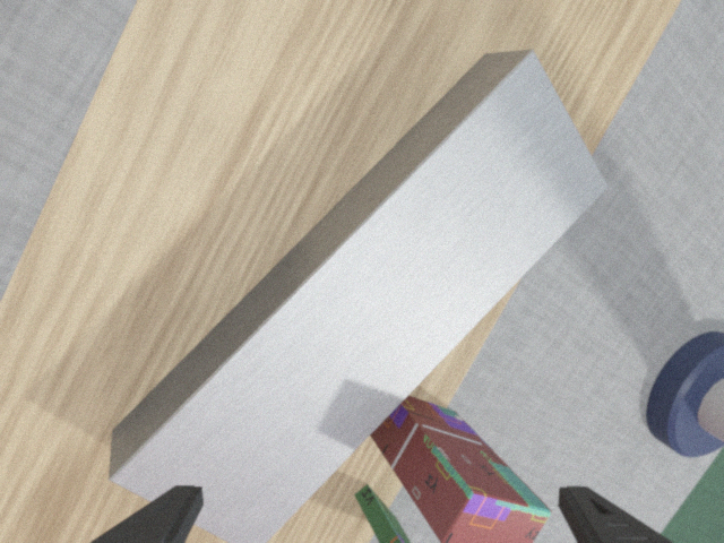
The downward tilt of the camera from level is 61°.
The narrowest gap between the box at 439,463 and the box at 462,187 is 1.6 cm.
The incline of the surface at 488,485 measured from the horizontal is 90°.
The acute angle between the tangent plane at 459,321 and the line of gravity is 90°.
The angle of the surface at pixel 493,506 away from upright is 90°.
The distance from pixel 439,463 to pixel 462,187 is 11.7 cm.
